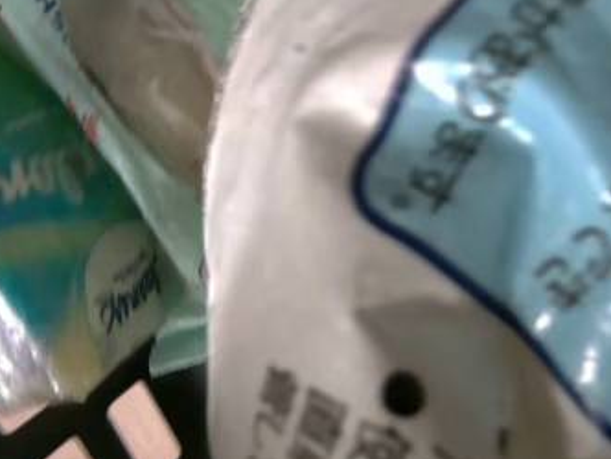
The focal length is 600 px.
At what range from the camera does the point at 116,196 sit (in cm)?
12.7

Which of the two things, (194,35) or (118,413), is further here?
(118,413)

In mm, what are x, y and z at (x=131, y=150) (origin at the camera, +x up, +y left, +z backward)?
(15, 32, -114)

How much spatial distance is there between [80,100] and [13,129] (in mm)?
15

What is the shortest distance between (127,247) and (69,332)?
20 millimetres

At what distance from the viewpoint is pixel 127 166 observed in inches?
4.52

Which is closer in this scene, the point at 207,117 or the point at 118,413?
the point at 207,117

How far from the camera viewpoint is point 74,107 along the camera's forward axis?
4.51 inches

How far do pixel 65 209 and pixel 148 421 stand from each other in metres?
0.073

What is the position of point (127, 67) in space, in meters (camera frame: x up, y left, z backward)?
(0.028, 0.031, -0.108)

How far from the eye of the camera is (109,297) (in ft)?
0.406

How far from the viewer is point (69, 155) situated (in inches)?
4.83

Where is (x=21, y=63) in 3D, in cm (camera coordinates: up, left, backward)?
(3.2, 5.5, -12.2)

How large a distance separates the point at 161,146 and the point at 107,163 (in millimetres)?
20

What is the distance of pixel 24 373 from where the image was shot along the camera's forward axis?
119mm

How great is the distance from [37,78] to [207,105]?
39mm

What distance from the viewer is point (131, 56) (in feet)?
0.353

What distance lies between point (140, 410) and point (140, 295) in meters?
0.051

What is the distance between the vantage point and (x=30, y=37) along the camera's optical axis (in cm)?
11.2

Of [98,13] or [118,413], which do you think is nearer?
[98,13]

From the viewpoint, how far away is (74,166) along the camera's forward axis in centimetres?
12.3
